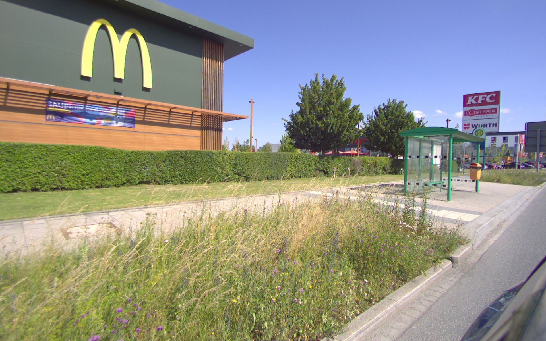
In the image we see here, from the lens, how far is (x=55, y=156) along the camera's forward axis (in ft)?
28.6

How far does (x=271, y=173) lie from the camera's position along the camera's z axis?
1469 centimetres

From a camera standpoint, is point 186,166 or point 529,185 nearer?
point 186,166

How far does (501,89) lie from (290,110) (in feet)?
271

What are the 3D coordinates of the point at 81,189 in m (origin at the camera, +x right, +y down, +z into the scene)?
(-6.10, 0.70, 9.18)

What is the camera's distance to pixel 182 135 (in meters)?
17.7

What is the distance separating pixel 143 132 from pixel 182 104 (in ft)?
9.83

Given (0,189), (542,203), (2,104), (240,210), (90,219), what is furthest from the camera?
(2,104)

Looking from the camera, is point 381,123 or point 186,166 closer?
point 186,166

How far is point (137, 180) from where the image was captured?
34.4 feet

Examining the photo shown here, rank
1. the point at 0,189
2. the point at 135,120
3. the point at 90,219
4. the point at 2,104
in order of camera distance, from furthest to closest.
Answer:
1. the point at 135,120
2. the point at 2,104
3. the point at 0,189
4. the point at 90,219

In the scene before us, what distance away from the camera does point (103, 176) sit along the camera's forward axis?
9643mm

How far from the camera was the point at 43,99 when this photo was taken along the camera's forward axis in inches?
520

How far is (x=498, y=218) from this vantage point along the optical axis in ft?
24.6

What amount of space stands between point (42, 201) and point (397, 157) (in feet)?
79.1

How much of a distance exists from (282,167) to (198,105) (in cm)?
735

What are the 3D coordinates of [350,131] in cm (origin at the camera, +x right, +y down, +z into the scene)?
(496, -212, 1734)

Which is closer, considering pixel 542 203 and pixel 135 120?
pixel 542 203

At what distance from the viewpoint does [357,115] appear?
1809 cm

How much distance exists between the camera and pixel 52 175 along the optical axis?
28.6 feet

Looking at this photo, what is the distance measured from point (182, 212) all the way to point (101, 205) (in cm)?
204

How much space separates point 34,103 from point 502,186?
24.2 m

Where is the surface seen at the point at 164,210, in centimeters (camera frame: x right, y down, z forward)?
(-246, 99, 660)
